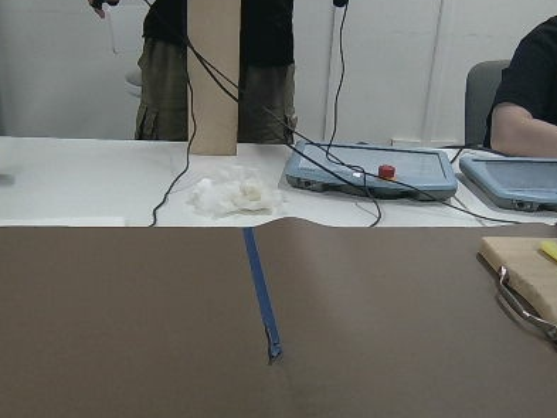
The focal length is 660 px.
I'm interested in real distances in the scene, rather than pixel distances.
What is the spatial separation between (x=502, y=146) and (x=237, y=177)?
2.207ft

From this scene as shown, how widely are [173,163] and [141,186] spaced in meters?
0.129

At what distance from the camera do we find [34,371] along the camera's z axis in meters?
0.454

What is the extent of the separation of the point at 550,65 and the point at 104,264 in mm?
1223

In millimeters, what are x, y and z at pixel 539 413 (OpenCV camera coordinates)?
(178, 140, 437)

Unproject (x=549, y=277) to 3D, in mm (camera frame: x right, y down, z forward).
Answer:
(249, 62, 594)

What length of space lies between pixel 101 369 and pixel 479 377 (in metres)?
0.272

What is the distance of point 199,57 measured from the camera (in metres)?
1.221

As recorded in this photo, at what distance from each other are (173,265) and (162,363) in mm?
159

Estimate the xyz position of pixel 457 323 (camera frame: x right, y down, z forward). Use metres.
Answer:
(0.150, 0.096, 0.543)

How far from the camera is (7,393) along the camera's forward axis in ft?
1.417

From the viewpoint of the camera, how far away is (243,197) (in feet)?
3.372

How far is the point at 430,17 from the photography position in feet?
8.479

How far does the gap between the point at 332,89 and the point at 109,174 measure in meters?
1.611

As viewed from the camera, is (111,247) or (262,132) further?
(262,132)

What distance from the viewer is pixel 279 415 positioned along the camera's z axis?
1.386 ft

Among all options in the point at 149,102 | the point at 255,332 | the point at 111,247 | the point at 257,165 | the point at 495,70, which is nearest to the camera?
the point at 255,332

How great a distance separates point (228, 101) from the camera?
1.258m

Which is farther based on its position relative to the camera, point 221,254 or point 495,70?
point 495,70

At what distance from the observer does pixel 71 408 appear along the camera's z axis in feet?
1.381

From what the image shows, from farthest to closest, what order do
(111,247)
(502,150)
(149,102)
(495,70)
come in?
(495,70) → (149,102) → (502,150) → (111,247)

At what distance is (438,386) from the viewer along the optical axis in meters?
0.462

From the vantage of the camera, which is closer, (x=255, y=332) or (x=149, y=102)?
(x=255, y=332)
